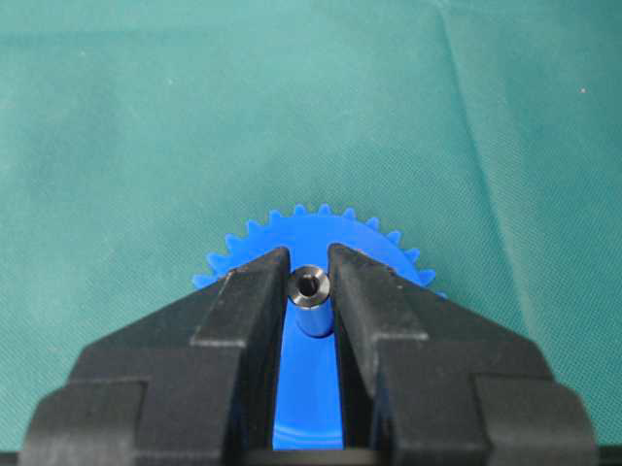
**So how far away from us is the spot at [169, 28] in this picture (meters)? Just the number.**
0.234

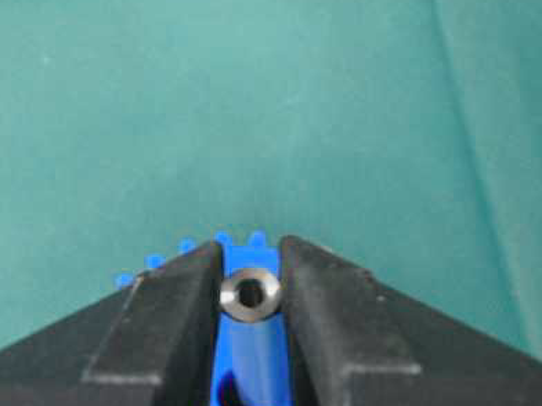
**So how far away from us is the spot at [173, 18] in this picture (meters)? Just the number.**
0.232

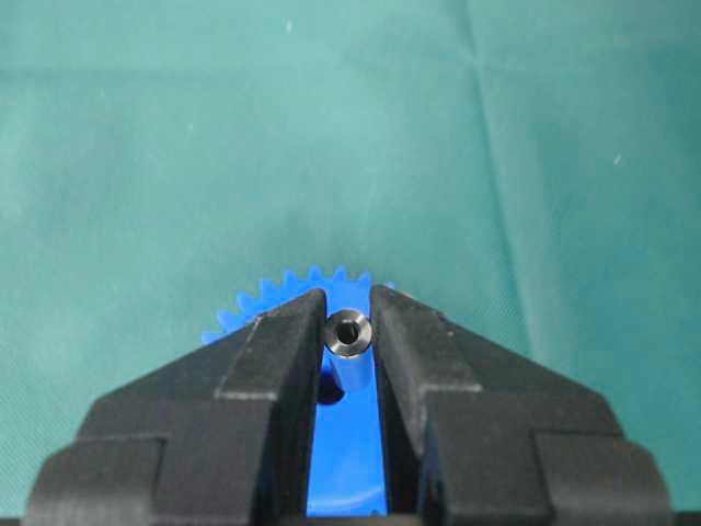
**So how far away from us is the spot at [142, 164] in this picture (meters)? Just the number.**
0.238

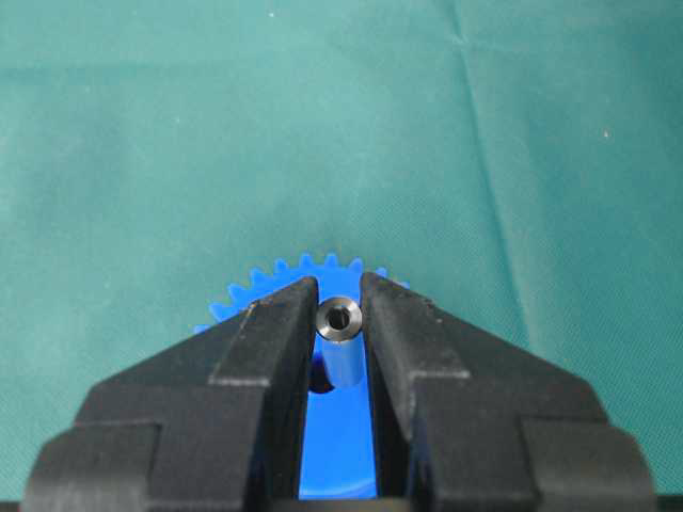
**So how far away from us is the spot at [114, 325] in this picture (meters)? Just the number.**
0.223

